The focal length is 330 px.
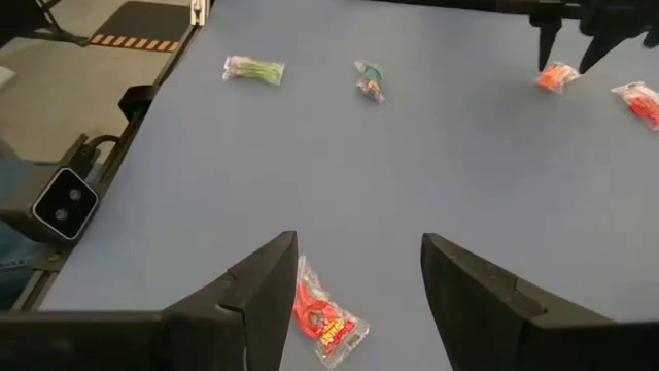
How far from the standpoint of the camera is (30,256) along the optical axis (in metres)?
0.249

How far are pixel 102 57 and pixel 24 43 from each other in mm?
446

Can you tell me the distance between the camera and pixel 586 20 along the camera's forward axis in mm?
297

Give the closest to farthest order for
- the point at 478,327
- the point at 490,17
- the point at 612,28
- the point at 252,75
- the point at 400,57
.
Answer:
the point at 478,327 → the point at 612,28 → the point at 252,75 → the point at 400,57 → the point at 490,17

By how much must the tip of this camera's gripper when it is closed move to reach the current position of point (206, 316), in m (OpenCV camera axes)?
(-0.031, 0.002, -0.056)

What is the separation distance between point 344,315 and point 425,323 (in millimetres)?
58

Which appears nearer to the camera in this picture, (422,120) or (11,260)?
(11,260)

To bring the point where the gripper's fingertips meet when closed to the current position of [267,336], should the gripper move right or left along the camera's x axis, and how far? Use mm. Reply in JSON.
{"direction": "left", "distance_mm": 25}

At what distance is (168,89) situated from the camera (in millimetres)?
367

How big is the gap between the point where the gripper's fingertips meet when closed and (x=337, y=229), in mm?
166

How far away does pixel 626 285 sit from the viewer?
0.846ft

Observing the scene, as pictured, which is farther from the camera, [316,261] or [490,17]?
[490,17]

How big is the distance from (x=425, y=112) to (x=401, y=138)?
0.051 meters

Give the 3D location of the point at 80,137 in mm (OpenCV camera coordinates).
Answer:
(-209, -41, 275)

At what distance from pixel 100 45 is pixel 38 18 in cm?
36.5

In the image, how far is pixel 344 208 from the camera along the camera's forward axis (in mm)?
286

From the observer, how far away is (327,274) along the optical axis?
0.251 meters

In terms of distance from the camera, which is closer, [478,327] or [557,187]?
[478,327]

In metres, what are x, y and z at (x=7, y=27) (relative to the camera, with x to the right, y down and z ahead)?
(-1.705, -0.839, 1.746)

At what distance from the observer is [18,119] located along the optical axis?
56.63 inches

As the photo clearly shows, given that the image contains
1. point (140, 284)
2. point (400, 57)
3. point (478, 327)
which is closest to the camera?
point (478, 327)

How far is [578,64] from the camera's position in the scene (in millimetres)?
431

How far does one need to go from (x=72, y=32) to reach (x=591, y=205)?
2.445 meters

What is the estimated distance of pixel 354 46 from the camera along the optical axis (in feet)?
1.410

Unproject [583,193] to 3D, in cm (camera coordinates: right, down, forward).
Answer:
(23.5, 0.6, 30.9)

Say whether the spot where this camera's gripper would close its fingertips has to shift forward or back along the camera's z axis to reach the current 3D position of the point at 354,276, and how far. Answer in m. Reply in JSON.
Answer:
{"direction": "forward", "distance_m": 0.142}
